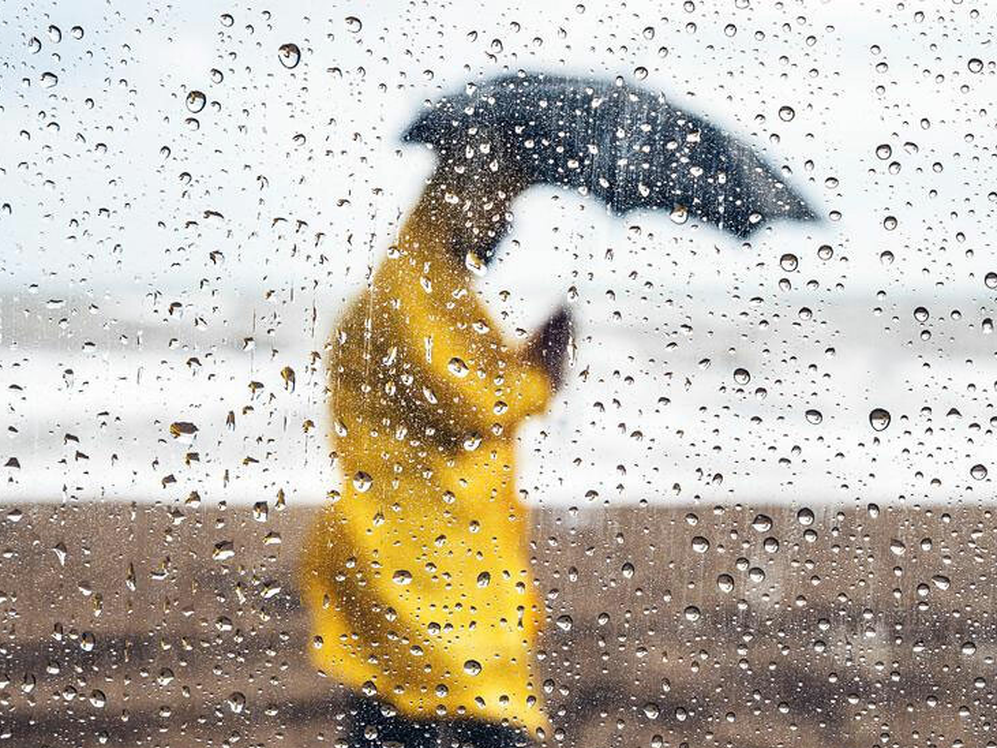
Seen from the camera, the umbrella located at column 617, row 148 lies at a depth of 221 cm.
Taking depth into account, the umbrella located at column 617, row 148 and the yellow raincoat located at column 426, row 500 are 77 cm apart.
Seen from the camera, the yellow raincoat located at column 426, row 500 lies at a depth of 224 cm.
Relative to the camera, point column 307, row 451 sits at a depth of 221 cm.
